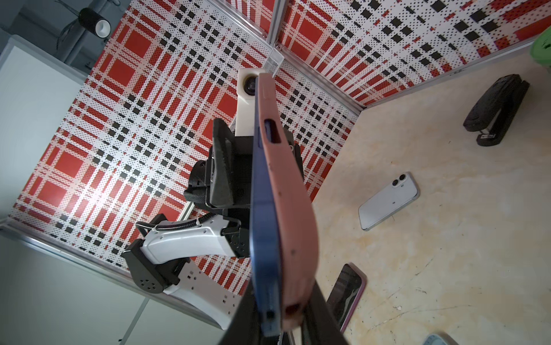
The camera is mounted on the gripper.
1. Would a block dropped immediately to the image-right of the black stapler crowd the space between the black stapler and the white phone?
No.
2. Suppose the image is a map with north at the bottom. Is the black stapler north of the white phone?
No.
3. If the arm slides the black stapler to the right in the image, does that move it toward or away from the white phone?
Away from.
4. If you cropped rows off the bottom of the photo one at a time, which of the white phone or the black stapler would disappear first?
The white phone.
